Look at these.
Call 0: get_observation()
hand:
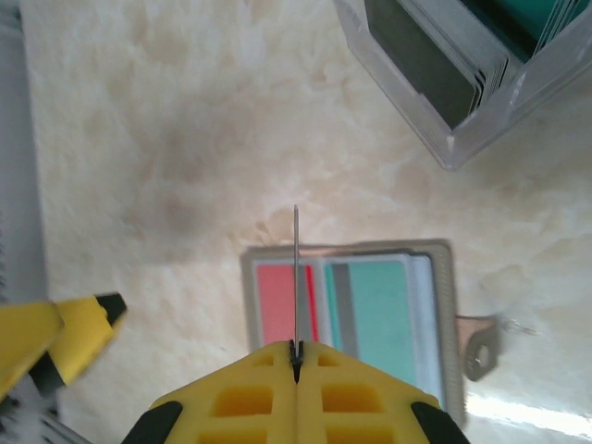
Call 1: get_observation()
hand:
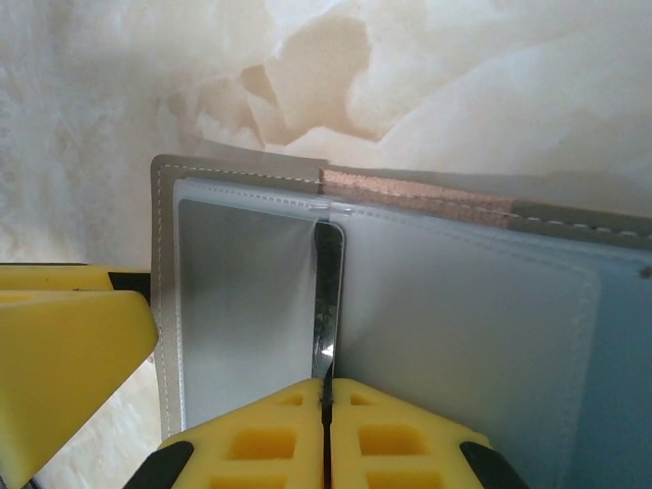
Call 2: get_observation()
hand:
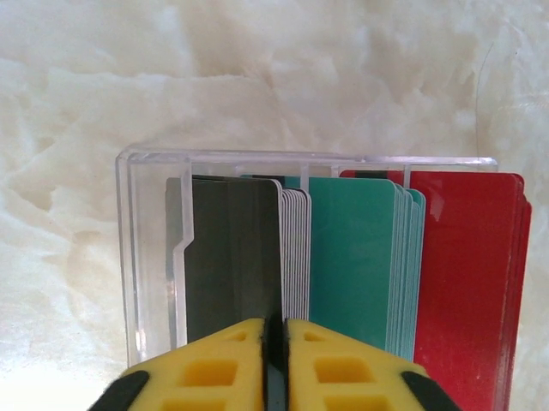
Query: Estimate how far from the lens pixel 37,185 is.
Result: 11.6 centimetres
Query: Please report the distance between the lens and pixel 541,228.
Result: 23.3 centimetres
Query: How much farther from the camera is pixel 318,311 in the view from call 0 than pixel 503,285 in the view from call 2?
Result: 14.2 centimetres
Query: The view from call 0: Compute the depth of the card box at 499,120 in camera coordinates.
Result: 17.4 centimetres
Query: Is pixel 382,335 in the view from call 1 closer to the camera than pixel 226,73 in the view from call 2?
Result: yes
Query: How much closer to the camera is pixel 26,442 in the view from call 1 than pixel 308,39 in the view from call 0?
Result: 17.2 centimetres
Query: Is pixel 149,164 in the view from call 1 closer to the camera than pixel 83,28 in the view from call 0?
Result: yes
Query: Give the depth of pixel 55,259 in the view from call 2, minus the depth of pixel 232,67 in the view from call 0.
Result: -17.4 centimetres
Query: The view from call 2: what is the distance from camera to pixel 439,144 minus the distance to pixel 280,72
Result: 4.1 centimetres
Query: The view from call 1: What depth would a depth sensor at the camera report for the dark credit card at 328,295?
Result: 9.2 centimetres
